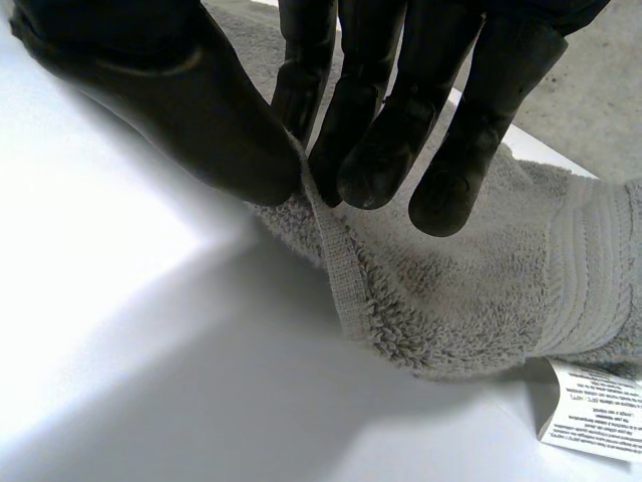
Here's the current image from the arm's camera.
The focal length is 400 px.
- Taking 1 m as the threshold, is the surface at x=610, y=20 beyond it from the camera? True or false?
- False
